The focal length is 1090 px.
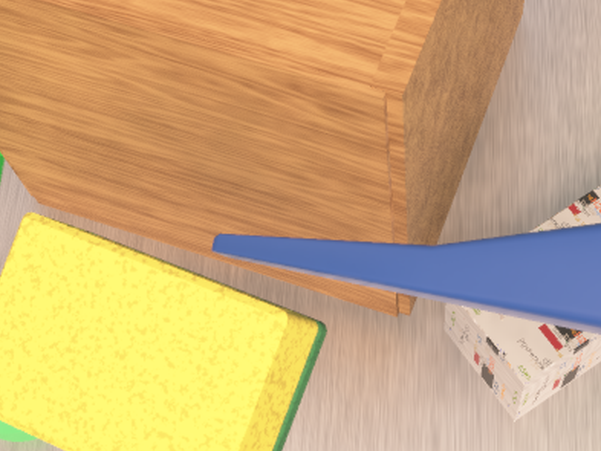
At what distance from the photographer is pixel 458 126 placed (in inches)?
25.42

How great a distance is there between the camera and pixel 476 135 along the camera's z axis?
2.424 ft

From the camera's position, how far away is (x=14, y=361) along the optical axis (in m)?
0.298

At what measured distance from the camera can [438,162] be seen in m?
0.614

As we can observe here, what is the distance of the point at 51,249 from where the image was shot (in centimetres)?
30.0

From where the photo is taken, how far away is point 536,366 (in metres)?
0.592

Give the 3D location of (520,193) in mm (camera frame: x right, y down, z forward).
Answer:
(147, -22, 721)

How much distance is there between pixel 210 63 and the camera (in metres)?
0.499

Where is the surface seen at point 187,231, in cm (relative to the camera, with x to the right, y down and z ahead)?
(-7.1, 0.4, 69.6)

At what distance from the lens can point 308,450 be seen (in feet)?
2.158

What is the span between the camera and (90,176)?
0.675 m
